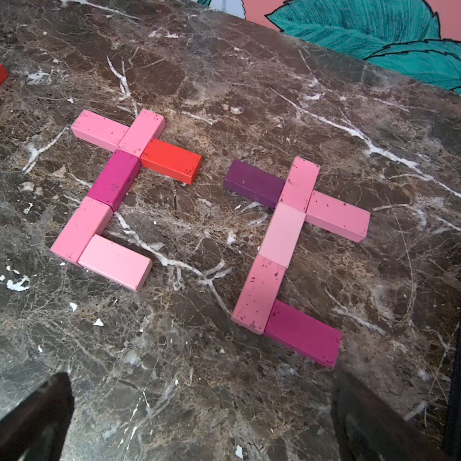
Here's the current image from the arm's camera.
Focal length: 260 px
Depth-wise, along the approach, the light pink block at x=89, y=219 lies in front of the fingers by 16.7 cm.
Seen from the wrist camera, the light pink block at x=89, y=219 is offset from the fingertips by 10.9 cm to the left.
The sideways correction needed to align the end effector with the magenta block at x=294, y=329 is 7.8 cm to the right.
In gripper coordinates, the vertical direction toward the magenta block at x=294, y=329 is down.
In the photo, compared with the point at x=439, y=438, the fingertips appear higher.
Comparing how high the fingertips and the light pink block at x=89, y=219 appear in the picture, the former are lower.
